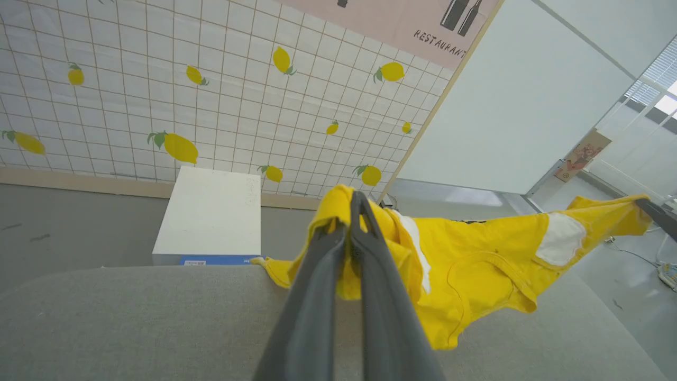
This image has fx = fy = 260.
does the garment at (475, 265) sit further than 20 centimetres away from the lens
Yes.
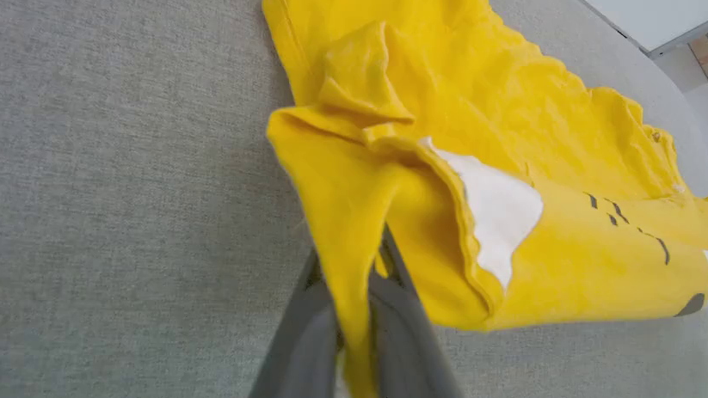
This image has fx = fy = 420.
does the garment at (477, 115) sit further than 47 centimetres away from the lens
No.
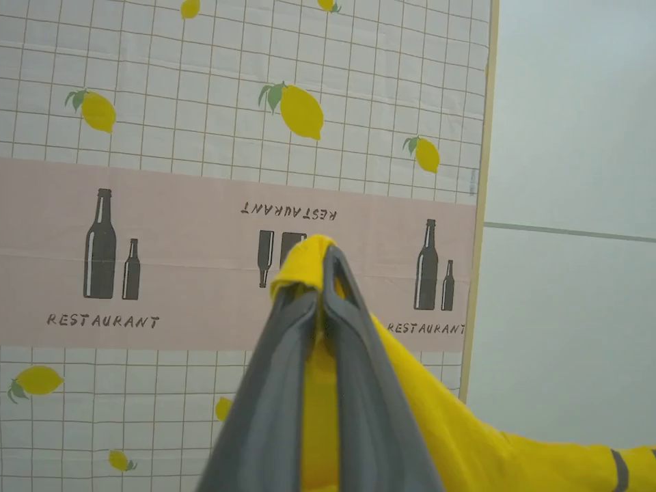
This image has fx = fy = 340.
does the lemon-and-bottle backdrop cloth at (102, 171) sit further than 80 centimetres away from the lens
No.
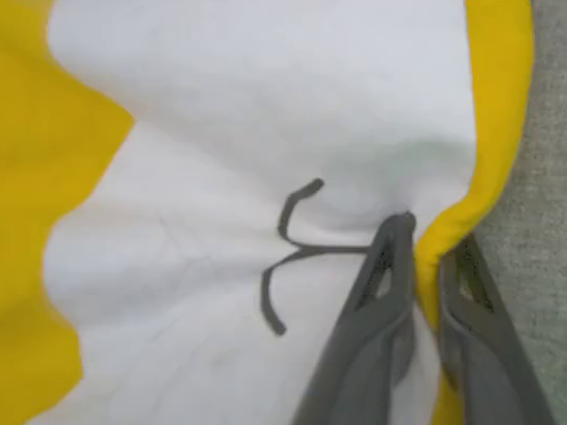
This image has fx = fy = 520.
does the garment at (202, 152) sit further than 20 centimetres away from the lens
No.
